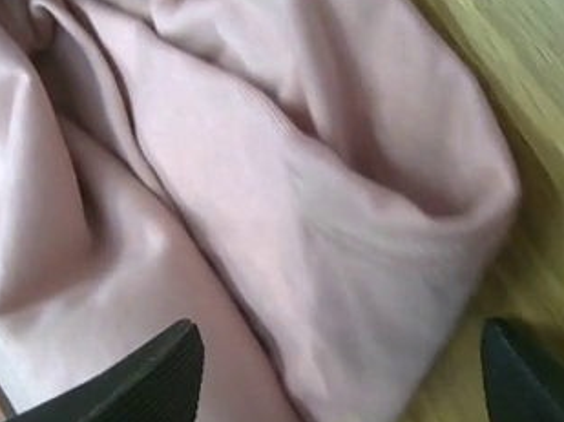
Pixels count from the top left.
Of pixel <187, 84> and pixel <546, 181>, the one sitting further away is pixel <187, 84>.
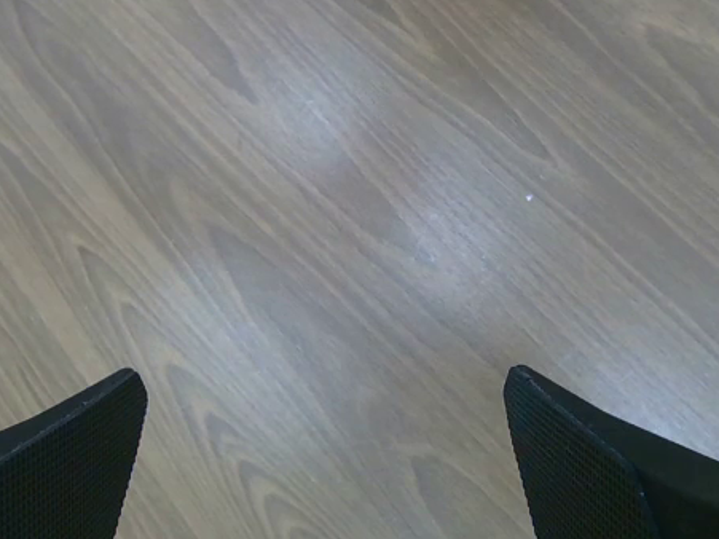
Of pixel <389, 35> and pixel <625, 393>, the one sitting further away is pixel <389, 35>.
